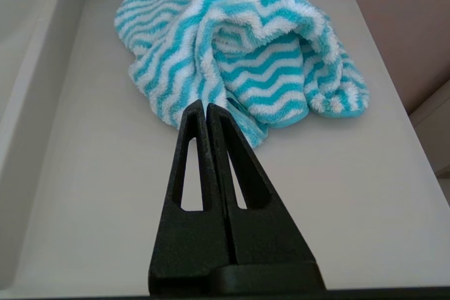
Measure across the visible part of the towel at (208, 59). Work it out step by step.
Physical size ≈ 18.1 cm
Endpoints: (134, 82), (330, 23)
Apparent size = √((330 − 134)² + (82 − 23)²) = 205 px
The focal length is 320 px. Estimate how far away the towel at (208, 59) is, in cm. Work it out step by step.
Depth = focal length × physical size ÷ apparent size = 320 × 18.1 ÷ 205 = 28.3 cm
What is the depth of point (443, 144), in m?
0.648
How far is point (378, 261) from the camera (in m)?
0.251
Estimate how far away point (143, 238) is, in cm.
26.4
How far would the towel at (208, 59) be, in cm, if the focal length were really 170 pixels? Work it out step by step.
Depth = focal length × physical size ÷ apparent size = 170 × 18.1 ÷ 205 = 15.0 cm
